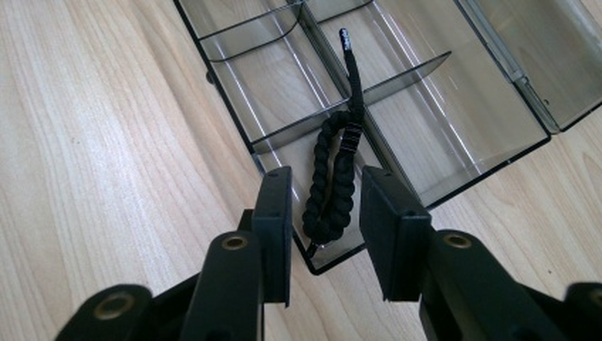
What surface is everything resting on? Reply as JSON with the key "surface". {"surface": "light wood-grain tabletop"}
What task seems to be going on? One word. Grasping
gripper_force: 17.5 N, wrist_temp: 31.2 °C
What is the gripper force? 17.5 N
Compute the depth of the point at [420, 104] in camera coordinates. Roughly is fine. The point at [420, 104] sits about 187 mm away.
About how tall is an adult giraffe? An adult giraffe is usually about 4.3 to 5.5 metres tall.
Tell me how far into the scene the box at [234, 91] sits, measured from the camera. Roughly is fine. About 176 mm.
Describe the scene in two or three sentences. A clear, smoky-tinted plastic case with dividers lies open on a light wood-grain surface. A black braided cord loop rests in one of its compartments. Two dark gripper jaws reach in from the bottom of the view, on either side of the loop.
